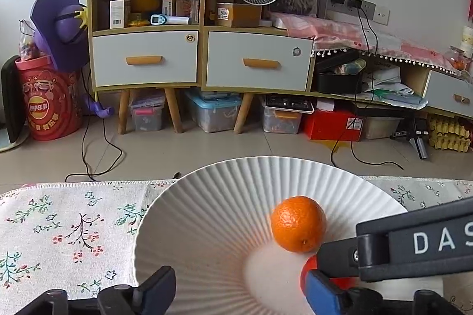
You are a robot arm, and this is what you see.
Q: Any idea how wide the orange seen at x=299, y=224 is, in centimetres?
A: Best guess: 4.0 cm.
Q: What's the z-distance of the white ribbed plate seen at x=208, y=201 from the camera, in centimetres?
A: Roughly 23.6 cm from the viewpoint.
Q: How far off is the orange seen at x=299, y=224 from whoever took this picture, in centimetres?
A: Close to 20.1 cm.
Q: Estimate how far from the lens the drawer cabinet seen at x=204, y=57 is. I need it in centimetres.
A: 91.6 cm, roughly.
